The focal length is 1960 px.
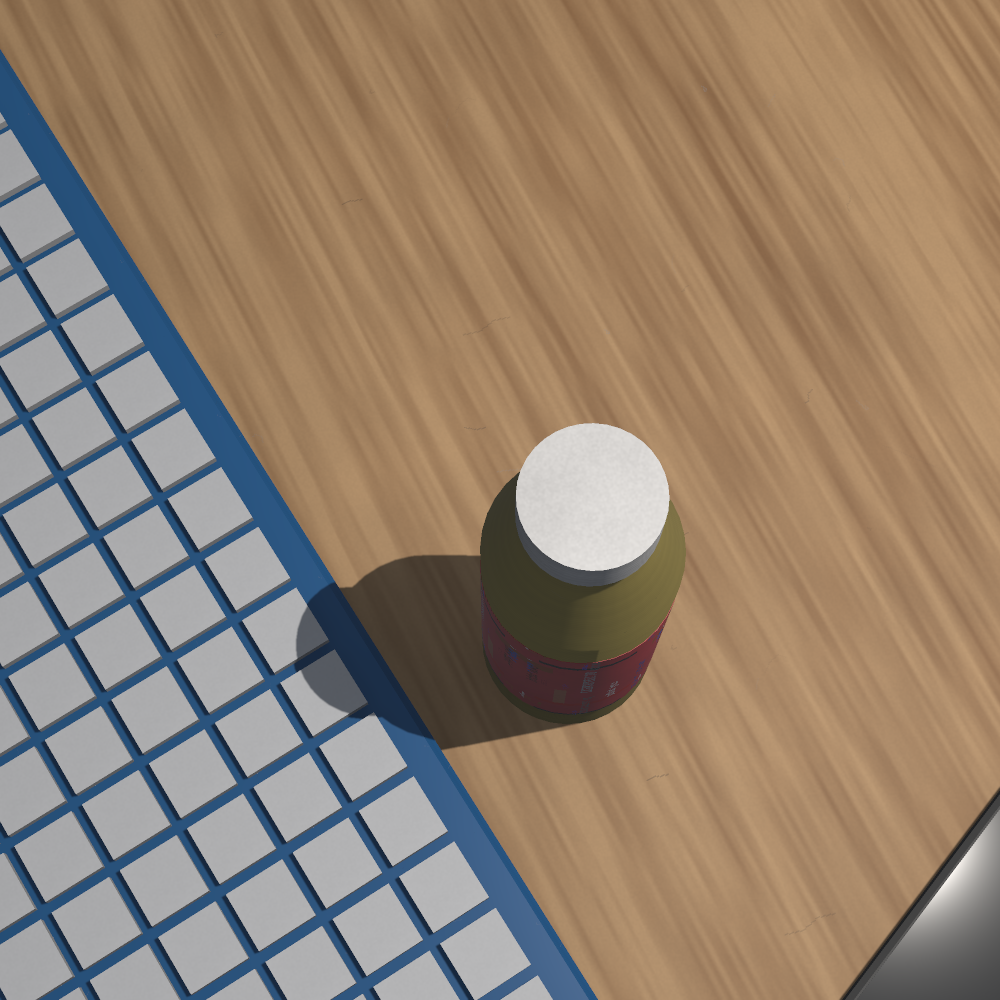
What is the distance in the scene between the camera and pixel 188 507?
1.662ft

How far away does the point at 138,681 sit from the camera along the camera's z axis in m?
0.497

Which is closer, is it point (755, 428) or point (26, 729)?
point (26, 729)

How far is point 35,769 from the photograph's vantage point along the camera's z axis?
488 mm

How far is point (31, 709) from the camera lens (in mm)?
492

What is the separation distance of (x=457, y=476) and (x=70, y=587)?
106mm

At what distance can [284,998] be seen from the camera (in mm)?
476

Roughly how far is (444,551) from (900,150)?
6.81 inches

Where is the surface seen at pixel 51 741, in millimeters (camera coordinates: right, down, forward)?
(-112, 60, 490)

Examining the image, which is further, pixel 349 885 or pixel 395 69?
pixel 395 69

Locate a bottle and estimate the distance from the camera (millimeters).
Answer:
(579, 573), 382 millimeters

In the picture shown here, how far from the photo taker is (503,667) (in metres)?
0.475

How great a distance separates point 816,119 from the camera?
1.824ft

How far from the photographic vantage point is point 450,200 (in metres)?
0.549

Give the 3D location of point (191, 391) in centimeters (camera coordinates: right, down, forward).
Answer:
(-8.1, -2.9, 51.8)

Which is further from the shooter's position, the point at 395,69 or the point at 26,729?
the point at 395,69

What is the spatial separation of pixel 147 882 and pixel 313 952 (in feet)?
0.145

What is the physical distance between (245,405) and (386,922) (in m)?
0.145
